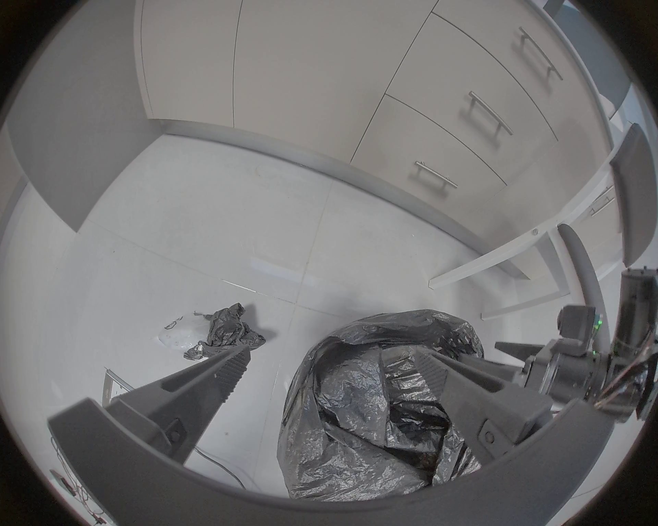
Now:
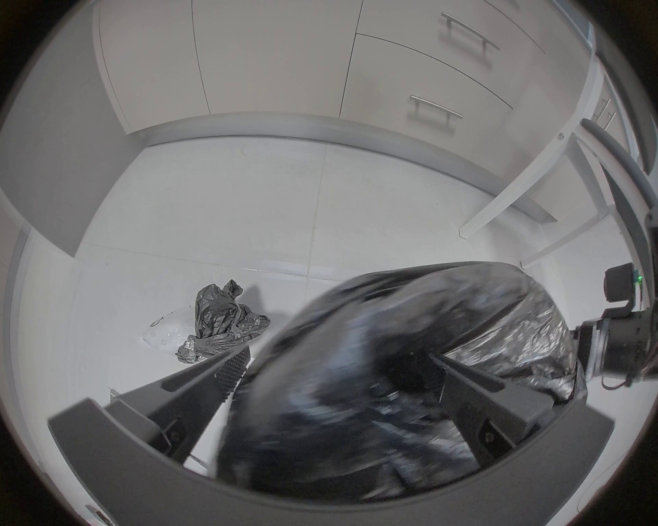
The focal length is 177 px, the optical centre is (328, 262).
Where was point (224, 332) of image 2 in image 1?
[230, 344]
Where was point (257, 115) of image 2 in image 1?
[277, 141]
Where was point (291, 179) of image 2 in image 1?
[296, 212]
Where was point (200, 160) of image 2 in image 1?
[216, 168]
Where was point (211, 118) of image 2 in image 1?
[234, 130]
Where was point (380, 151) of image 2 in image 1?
[379, 196]
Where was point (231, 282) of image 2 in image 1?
[238, 304]
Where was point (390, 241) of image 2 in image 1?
[367, 284]
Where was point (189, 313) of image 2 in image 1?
[199, 321]
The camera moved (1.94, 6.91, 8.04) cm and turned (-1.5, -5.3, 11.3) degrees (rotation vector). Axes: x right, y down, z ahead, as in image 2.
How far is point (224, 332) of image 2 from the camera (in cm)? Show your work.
In image 1: (230, 344)
Lens distortion: too large to triangulate
Depth ≈ 19.1 cm
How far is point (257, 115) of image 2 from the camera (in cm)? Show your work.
In image 1: (277, 141)
Lens distortion: too large to triangulate
Depth ≈ 40.1 cm
